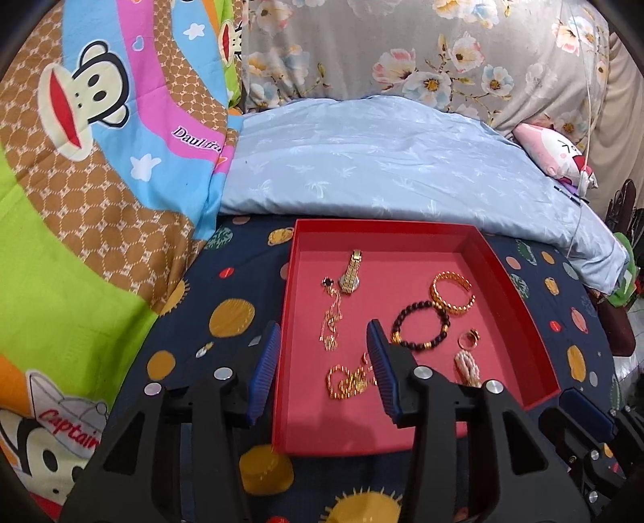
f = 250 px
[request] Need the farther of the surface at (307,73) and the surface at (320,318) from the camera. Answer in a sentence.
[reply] I think the surface at (307,73).
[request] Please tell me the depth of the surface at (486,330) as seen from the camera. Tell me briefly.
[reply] Roughly 0.226m.
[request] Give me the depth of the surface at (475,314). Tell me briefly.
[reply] Depth: 0.245m.
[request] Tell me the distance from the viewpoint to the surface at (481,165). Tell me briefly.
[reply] Close to 0.530m.
